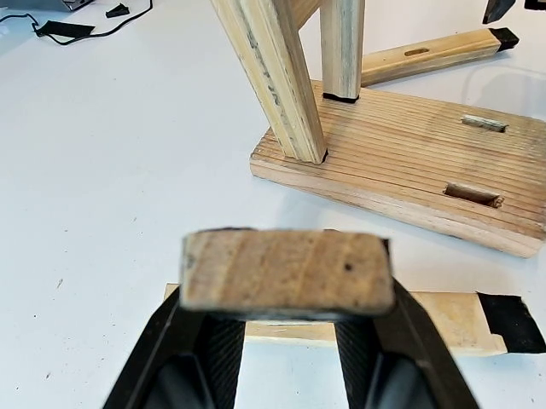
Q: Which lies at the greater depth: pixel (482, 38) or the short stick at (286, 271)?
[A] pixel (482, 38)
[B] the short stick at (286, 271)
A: [A] pixel (482, 38)
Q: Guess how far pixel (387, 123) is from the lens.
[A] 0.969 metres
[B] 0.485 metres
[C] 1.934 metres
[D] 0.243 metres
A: [D] 0.243 metres
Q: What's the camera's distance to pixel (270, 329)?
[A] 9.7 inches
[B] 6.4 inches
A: [B] 6.4 inches
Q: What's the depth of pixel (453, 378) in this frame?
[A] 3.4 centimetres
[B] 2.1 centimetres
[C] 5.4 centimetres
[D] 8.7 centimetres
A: [C] 5.4 centimetres
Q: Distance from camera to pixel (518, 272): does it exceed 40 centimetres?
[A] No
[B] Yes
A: [A] No
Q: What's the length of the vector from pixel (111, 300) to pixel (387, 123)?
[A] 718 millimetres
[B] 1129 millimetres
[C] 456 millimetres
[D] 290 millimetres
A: [D] 290 millimetres
